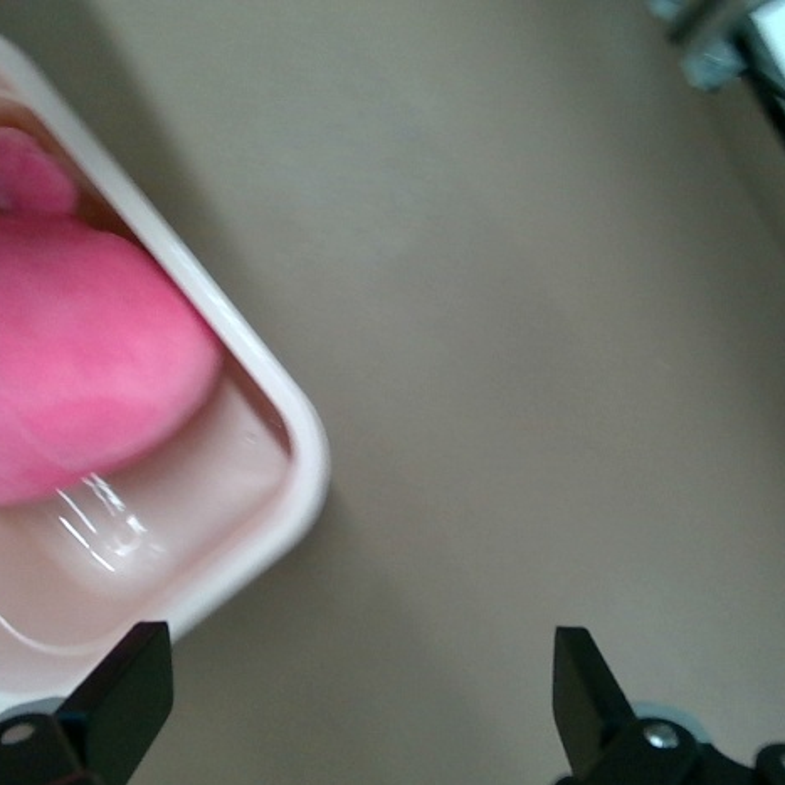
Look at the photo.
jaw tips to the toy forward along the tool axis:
170 mm
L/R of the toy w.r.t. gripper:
Left
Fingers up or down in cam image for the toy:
Up
